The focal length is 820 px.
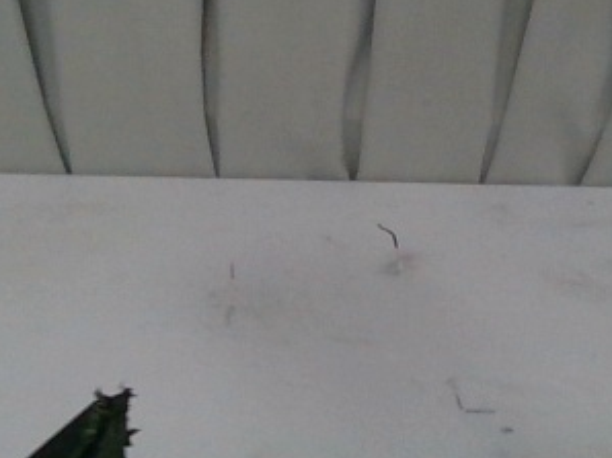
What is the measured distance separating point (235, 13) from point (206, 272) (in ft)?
0.623

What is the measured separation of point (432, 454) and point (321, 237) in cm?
22.7

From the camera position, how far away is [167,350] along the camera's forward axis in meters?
0.511

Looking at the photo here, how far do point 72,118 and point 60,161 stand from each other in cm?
4.7

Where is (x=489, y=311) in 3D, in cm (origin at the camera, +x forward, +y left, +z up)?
(55.1, -12.4, -5.5)

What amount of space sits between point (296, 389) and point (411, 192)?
0.262 meters

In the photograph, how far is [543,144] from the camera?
2.209ft

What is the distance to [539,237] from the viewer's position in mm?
635

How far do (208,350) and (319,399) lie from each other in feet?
0.266

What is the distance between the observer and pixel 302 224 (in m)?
0.641

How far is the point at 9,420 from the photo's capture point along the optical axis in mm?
456

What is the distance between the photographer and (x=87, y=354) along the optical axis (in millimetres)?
506

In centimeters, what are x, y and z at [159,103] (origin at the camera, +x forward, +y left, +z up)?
(64.6, 11.5, 9.8)

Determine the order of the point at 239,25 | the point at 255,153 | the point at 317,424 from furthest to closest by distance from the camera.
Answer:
the point at 255,153
the point at 239,25
the point at 317,424

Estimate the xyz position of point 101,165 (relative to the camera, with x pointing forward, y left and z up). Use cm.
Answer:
(68.9, 17.0, 5.3)

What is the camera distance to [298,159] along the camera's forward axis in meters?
0.683

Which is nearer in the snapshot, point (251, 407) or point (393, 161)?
point (251, 407)

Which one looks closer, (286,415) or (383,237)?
(286,415)

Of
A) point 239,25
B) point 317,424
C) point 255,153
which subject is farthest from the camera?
point 255,153

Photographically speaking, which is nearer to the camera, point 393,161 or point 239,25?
point 239,25

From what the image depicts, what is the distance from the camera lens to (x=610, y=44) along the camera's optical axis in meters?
0.619

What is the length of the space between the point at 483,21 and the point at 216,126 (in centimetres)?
22.4

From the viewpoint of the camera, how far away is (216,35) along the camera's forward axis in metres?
0.616
